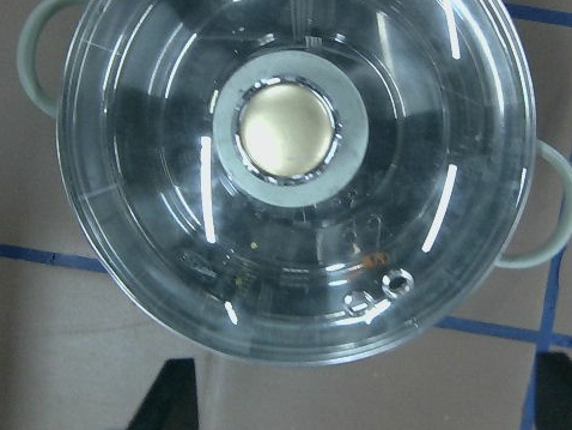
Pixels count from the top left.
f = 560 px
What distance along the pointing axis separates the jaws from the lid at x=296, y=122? around 70 mm
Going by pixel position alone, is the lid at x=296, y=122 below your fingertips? nope
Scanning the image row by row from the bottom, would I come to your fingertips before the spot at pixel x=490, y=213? yep
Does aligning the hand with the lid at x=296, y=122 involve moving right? nope
